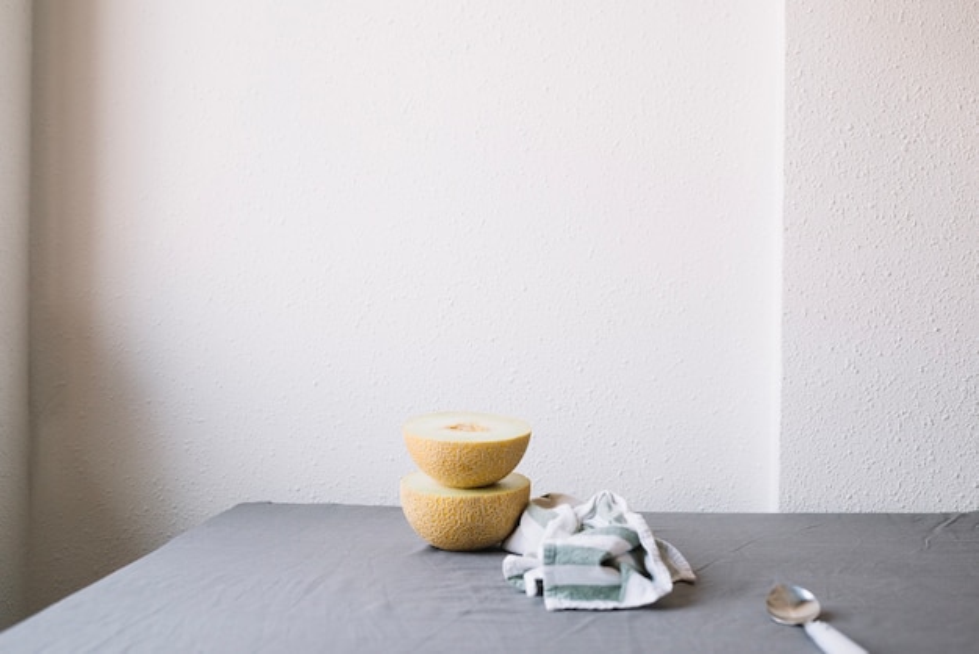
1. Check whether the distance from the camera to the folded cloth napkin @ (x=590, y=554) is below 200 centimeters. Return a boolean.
True
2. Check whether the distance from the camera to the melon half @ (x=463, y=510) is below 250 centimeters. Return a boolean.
True
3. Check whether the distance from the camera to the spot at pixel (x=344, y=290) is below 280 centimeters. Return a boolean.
True
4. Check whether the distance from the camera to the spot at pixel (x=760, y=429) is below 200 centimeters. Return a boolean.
True
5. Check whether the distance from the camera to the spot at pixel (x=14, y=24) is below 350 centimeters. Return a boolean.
True
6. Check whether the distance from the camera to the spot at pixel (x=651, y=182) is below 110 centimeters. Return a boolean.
False
